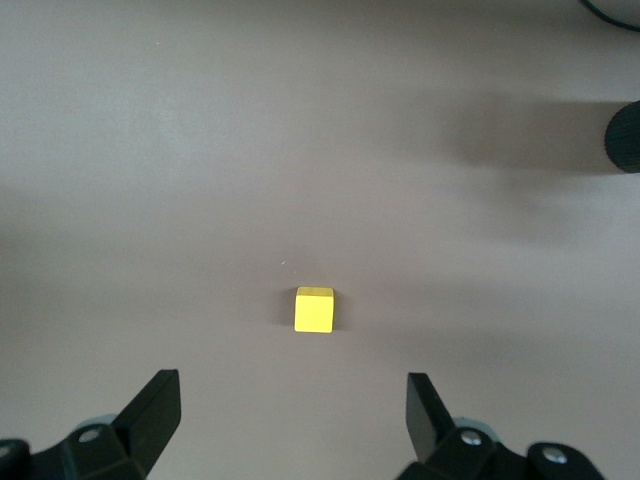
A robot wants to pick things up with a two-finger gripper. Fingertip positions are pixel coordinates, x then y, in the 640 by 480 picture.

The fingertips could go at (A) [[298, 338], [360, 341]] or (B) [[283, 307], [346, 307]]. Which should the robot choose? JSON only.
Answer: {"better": "B", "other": "misses"}

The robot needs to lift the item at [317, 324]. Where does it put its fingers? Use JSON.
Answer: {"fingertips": [[289, 306], [339, 308]]}

